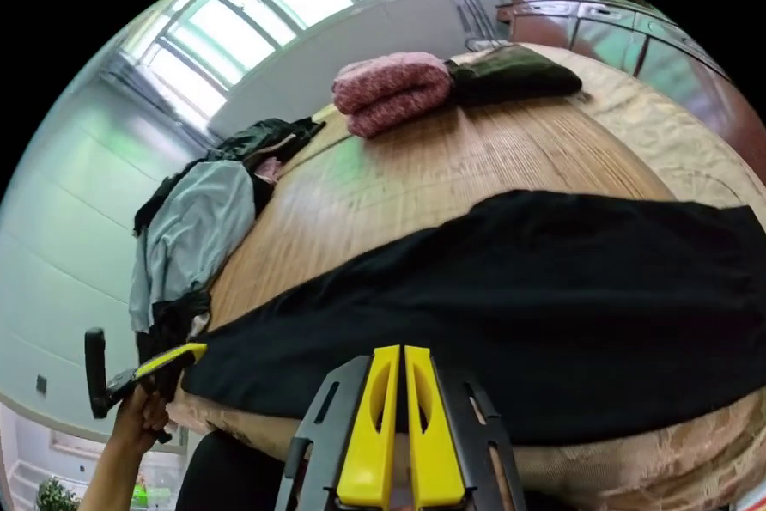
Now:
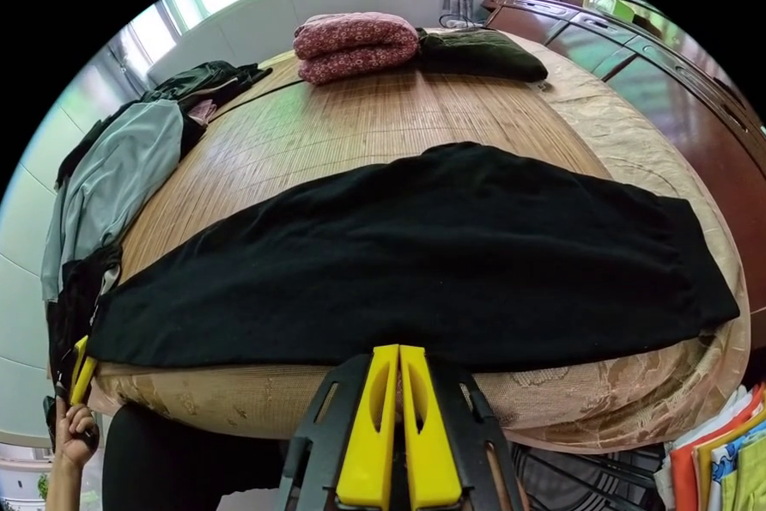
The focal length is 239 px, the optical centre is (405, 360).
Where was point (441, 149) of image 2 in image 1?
[487, 202]
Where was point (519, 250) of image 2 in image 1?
[572, 310]
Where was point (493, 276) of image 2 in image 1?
[544, 344]
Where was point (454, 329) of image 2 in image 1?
[501, 403]
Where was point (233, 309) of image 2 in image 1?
[306, 371]
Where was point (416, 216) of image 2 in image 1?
[466, 282]
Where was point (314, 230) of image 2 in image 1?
[374, 300]
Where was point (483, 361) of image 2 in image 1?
[529, 436]
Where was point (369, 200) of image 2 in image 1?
[422, 267]
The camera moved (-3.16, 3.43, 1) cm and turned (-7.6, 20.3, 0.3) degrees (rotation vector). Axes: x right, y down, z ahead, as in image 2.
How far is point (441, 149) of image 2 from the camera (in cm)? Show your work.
In image 1: (487, 202)
Lens distortion: too large to triangulate
Depth by eye ≈ 22.2 cm
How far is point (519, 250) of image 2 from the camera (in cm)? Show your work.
In image 1: (572, 310)
Lens distortion: too large to triangulate
Depth by eye ≈ 19.8 cm
